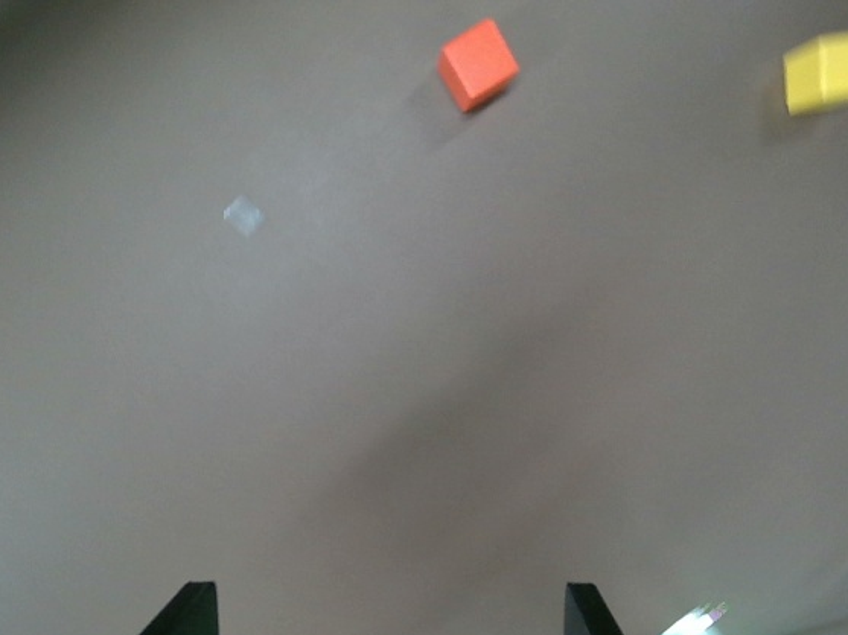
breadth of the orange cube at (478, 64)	6.3 centimeters
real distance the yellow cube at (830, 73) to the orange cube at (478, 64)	33.0 centimeters
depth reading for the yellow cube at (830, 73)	54.2 centimeters
